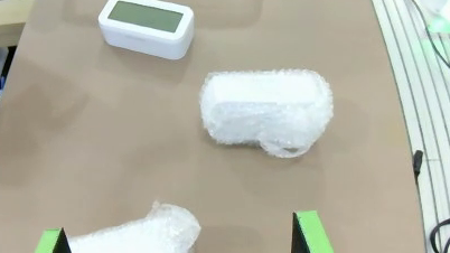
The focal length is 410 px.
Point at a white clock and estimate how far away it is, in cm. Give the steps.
Location: (139, 25)
Edges: (100, 15), (192, 35)
Size in pixels = sqrt((192 - 100)^2 + (35 - 15)^2) = 94 px
Actual size: about 14.2 cm
Distance = focal length * actual size / size in pixels = 410 * 14.2 / 94 = 61.9 cm
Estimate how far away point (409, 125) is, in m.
0.66
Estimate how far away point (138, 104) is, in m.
0.56
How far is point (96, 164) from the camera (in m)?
0.52
